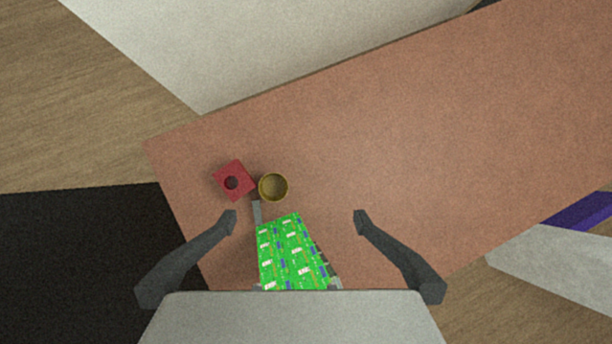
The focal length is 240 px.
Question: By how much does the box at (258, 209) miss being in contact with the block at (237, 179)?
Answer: 2 centimetres

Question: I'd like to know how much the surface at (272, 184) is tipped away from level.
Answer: 0 degrees

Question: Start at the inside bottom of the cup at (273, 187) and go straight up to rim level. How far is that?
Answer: 5 centimetres

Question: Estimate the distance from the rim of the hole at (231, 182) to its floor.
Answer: 3 centimetres

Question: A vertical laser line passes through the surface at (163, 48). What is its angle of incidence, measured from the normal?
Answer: 90 degrees

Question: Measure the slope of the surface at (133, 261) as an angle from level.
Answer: 90 degrees

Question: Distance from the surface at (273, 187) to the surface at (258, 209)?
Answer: 6 centimetres

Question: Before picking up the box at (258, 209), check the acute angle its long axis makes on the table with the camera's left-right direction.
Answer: 81 degrees

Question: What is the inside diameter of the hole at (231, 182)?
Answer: 3 centimetres

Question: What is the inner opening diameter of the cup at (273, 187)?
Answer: 6 centimetres

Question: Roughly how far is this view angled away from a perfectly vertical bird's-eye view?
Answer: 8 degrees

